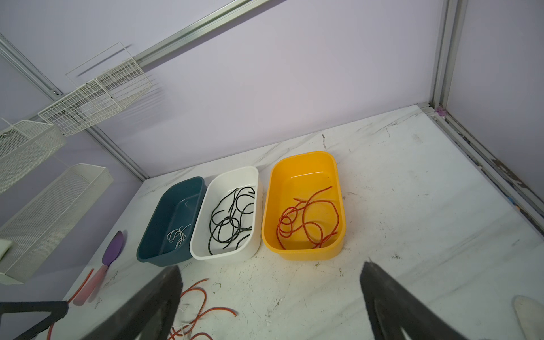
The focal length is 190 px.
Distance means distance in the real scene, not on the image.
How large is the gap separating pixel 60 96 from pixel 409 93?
116.5 cm

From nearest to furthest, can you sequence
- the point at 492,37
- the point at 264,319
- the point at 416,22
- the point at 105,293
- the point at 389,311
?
the point at 389,311, the point at 264,319, the point at 492,37, the point at 416,22, the point at 105,293

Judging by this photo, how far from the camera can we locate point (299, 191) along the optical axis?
50.1 cm

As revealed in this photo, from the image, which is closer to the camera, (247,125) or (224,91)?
(224,91)

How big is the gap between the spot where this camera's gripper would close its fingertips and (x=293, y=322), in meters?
0.31

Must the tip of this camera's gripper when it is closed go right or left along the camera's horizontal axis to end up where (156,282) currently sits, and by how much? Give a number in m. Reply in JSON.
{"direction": "left", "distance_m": 0.045}

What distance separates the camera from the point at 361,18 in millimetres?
467

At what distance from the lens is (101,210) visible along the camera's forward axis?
747mm

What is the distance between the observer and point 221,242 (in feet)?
1.58

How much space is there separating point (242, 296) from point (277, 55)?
22.12 inches

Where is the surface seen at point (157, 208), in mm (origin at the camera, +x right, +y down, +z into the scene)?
(-343, 128, 587)

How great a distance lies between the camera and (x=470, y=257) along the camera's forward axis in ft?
0.97

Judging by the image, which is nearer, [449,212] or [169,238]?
[449,212]

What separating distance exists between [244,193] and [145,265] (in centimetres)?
33.5

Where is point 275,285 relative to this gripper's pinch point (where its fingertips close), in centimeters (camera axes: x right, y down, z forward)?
(1.4, 17.1, 27.9)

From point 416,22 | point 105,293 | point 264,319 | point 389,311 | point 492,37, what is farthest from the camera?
point 105,293

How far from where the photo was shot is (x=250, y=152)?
72.8 centimetres

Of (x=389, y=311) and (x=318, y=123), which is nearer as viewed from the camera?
(x=389, y=311)

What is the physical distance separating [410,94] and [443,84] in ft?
0.24

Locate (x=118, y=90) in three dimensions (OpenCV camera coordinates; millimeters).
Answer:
(-490, -225, 624)

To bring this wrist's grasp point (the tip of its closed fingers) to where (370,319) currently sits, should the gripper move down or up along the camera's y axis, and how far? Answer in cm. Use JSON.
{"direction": "down", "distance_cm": 1.8}

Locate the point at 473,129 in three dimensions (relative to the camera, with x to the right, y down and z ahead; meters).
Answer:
(0.504, -0.080, 0.470)

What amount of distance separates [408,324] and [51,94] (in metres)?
1.05

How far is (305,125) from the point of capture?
0.67 m

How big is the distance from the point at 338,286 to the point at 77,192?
859 mm

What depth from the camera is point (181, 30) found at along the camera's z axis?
50.2cm

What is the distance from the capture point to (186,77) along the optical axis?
60.5cm
